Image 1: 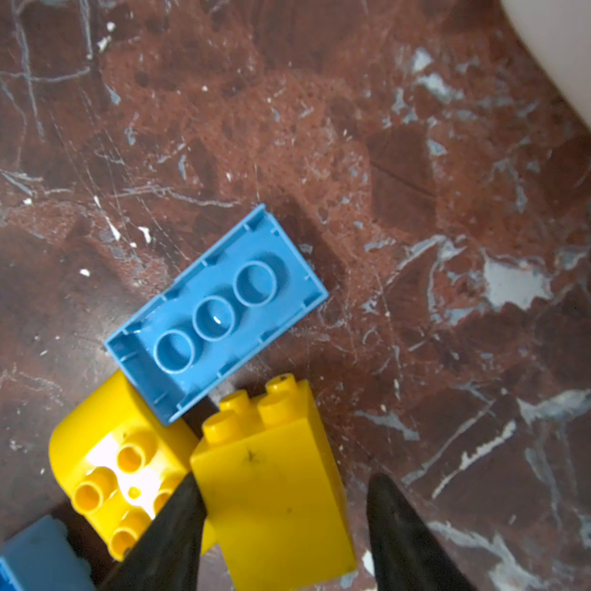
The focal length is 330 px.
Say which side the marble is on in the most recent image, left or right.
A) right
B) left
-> A
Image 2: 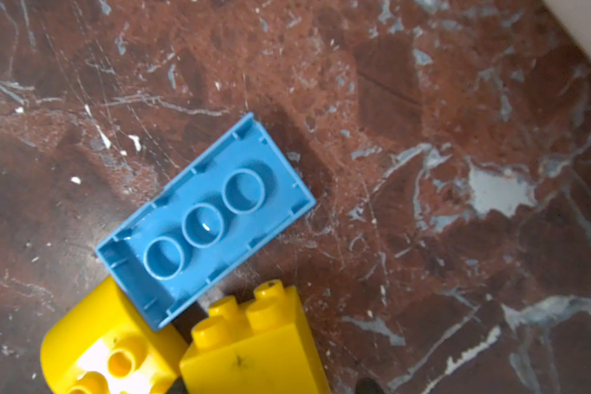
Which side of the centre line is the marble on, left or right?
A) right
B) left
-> A
